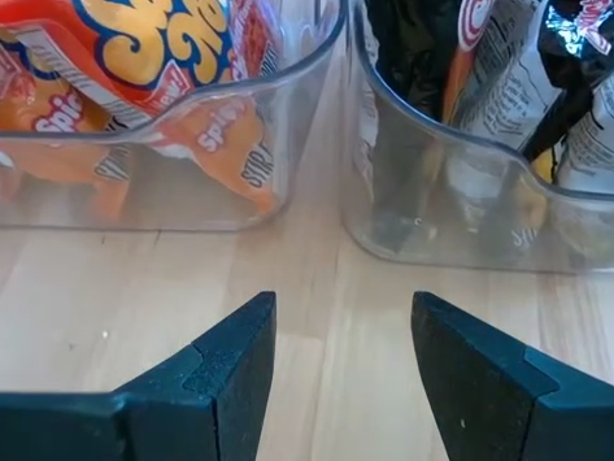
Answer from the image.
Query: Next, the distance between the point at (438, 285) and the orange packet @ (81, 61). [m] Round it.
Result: They're about 0.16 m apart.
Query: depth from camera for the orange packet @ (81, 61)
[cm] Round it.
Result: Looks like 12 cm.
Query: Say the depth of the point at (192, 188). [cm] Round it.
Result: The depth is 19 cm.
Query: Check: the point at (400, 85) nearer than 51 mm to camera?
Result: No.
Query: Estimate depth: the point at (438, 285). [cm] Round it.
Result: Maybe 19 cm.
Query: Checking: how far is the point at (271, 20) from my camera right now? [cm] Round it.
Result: 20 cm.
